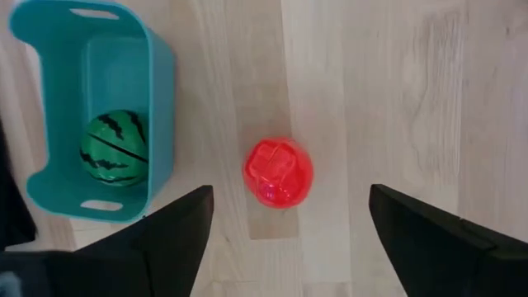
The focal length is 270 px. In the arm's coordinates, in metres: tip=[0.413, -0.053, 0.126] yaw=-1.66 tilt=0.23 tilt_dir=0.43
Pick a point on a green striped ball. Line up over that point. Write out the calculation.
Green striped ball: at (114, 144)
Going straight down, the gripper lands at: (293, 157)
Offset right in the image ≈ -0.128 m
Offset up in the image ≈ 0.008 m
Image right, in the arm's axes = (cos(yaw), sin(yaw)) = (cos(-1.66), sin(-1.66)) = (-0.089, -0.996)
Image up, in the arm's axes = (-sin(yaw), cos(yaw)) = (0.996, -0.089)
Move = offset right × image right + offset up × image up = -0.128 × (-0.089, -0.996) + 0.008 × (0.996, -0.089) = (0.019, 0.127) m
New position = tip + move = (0.413, -0.053) + (0.019, 0.127) = (0.432, 0.074) m
Length of the move = √(0.019² + 0.127²) = 0.128 m
Lined up already (within 0.02 m)? 0.128 ≥ 0.02, so no
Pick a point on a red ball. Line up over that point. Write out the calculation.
Red ball: at (277, 170)
Going straight down, the gripper lands at: (293, 157)
Offset right in the image ≈ -0.011 m
Offset up in the image ≈ -0.009 m
Image right, in the arm's axes = (cos(yaw), sin(yaw)) = (cos(-1.66), sin(-1.66)) = (-0.089, -0.996)
Image up, in the arm's axes = (-sin(yaw), cos(yaw)) = (0.996, -0.089)
Move = offset right × image right + offset up × image up = -0.011 × (-0.089, -0.996) + (-0.009) × (0.996, -0.089) = (-0.008, 0.012) m
New position = tip + move = (0.413, -0.053) + (-0.008, 0.012) = (0.405, -0.041) m
Length of the move = √((-0.008)² + 0.012²) = 0.014 m
Lined up already (within 0.02 m)? 0.014 < 0.02, so yes
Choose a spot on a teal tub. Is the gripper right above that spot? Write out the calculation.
Teal tub: at (107, 60)
Going straight down, the gripper lands at: (293, 157)
Offset right in the image ≈ -0.164 m
Offset up in the image ≈ 0.075 m
Image right, in the arm's axes = (cos(yaw), sin(yaw)) = (cos(-1.66), sin(-1.66)) = (-0.089, -0.996)
Image up, in the arm's axes = (-sin(yaw), cos(yaw)) = (0.996, -0.089)
Move = offset right × image right + offset up × image up = -0.164 × (-0.089, -0.996) + 0.075 × (0.996, -0.089) = (0.089, 0.157) m
New position = tip + move = (0.413, -0.053) + (0.089, 0.157) = (0.502, 0.104) m
Length of the move = √(0.089² + 0.157²) = 0.180 m
Lined up (within 0.02 m)? 0.180 ≥ 0.02, so no
